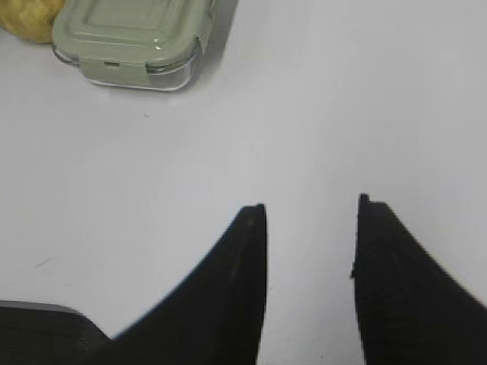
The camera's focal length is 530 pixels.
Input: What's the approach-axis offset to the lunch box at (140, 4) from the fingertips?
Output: Estimated 0.287 meters.
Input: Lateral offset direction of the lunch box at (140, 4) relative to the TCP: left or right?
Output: Left, as far as I can tell.
